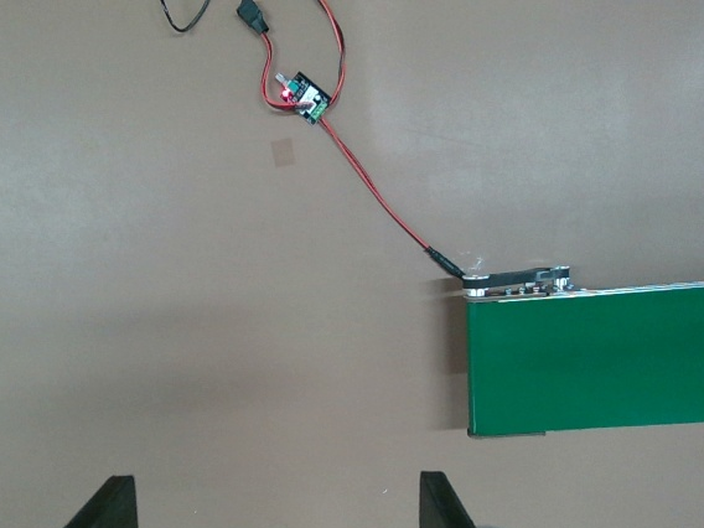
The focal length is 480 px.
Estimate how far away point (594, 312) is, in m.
0.497
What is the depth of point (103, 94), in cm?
54.7
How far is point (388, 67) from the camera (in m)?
0.530
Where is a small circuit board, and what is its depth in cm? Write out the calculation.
Position in the image: (300, 86)
Edge pixels: (287, 81), (323, 112)
Size in pixels = √((323 - 287)² + (112 - 81)²) = 48 px
True size ≈ 5.2 cm
Depth = focal length · true size / size in pixels = 480 · 5.2 / 48 = 52.0 cm
